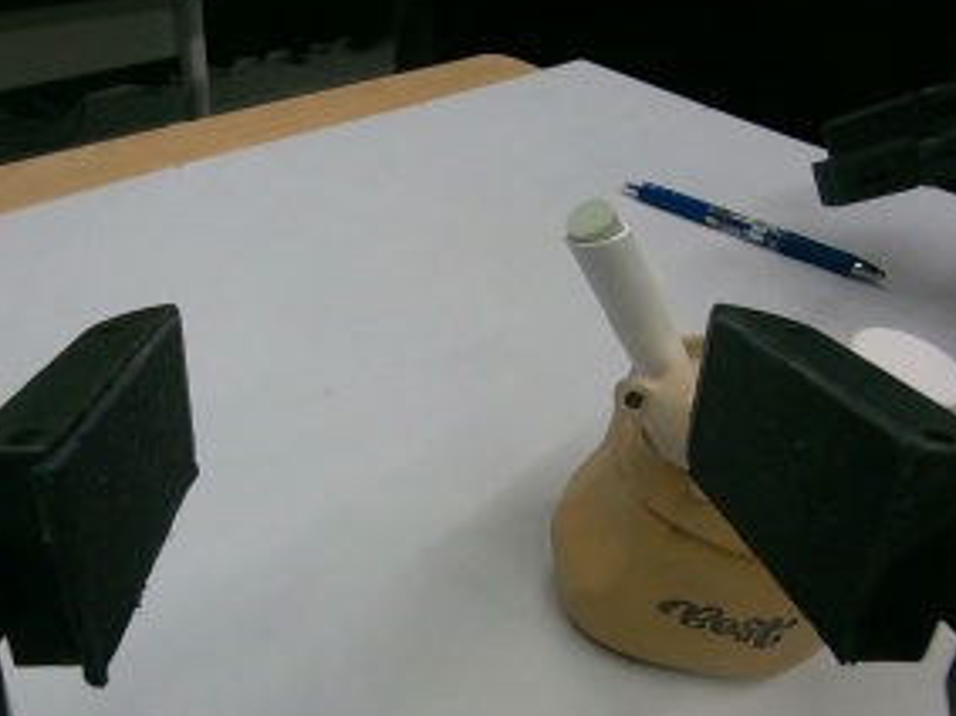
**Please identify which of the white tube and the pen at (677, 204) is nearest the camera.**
the white tube

